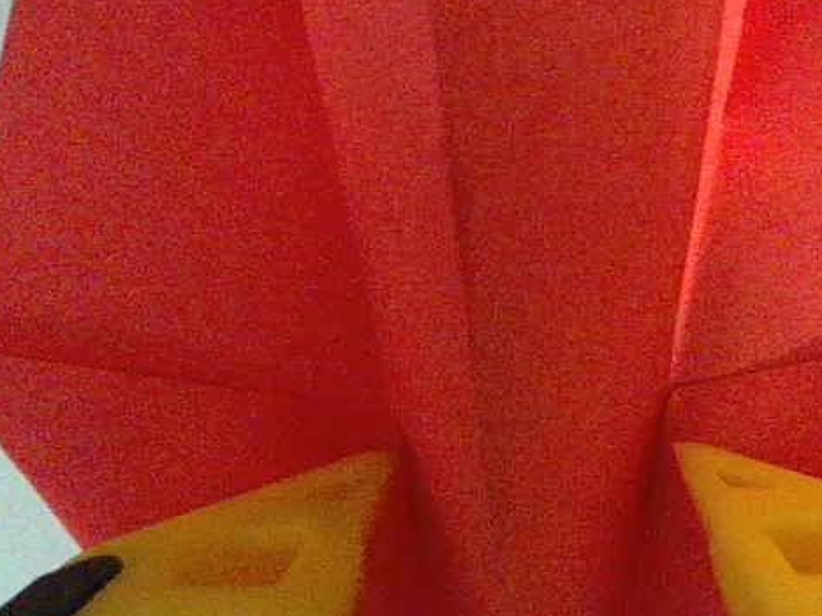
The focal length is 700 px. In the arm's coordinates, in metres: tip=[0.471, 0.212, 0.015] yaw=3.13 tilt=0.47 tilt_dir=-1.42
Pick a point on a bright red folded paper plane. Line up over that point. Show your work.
Bright red folded paper plane: pixel (534, 150)
Where the gripper would land: (530, 483)
Gap right in the image ~ 0.003 m
Gap up in the image ~ 0.041 m
Image right, in the arm's axes = (cos(yaw), sin(yaw)) = (cos(3.13), sin(3.13)) = (-1.000, 0.012)
Image up, in the arm's axes = (-sin(yaw), cos(yaw)) = (-0.012, -1.000)
Move = gap right * image right + gap up * image up = 0.003 * (-1.000, 0.012) + 0.041 * (-0.012, -1.000) = (-0.003, -0.041) m
New position = tip + move = (0.471, 0.212) + (-0.003, -0.041) = (0.468, 0.171) m
Distance to move = sqrt((-0.003)**2 + (-0.041)**2) = 0.041 m
Lined up before the move (within 0.02 m)? 0.041 >= 0.02, so no
